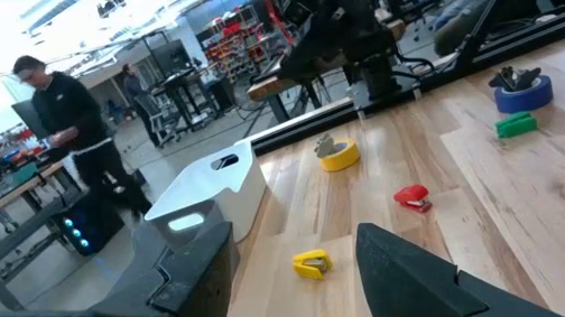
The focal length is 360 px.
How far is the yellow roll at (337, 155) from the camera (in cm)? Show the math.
True span: about 6.2 cm
Endpoints: (321, 164), (357, 146)
Span in pixels = sqrt((357 - 321)^2 + (164 - 146)^2) = 40 px
Distance = focal length * true span / span in pixels = 360 * 6.2 / 40 = 55.8 cm
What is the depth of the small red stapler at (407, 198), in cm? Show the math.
True span: about 3.3 cm
Endpoints: (395, 198), (425, 198)
Span in pixels = 425 - 395 = 30 px
Distance = focal length * true span / span in pixels = 360 * 3.3 / 30 = 39.6 cm
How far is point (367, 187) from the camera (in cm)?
48.8
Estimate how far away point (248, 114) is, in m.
4.832
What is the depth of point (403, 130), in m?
0.588
